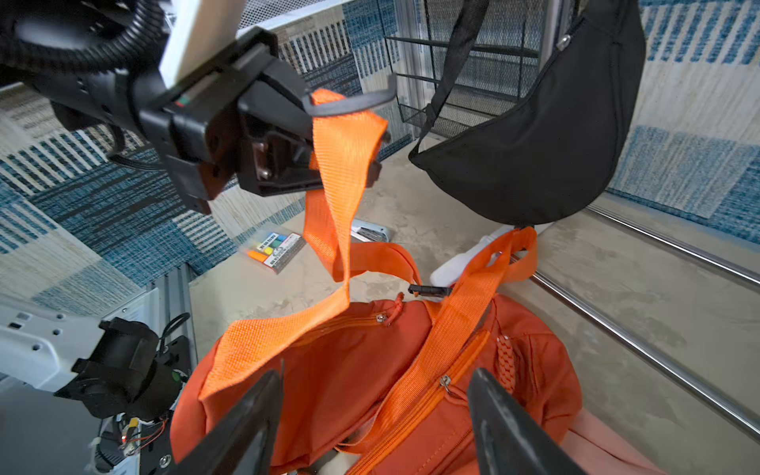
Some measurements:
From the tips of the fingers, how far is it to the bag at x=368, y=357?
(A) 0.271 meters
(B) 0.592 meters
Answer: A
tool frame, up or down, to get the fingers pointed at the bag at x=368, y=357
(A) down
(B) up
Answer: A
